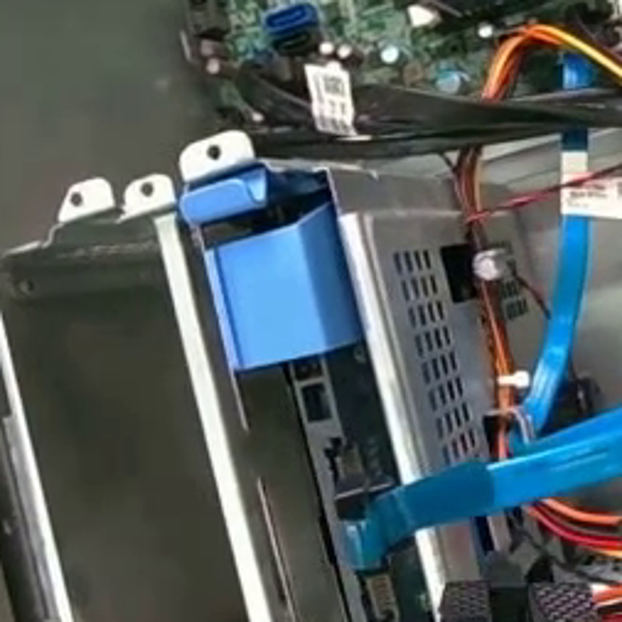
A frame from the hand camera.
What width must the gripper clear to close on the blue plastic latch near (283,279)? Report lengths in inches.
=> 1.1 inches
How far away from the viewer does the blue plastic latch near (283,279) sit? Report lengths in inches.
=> 7.8 inches
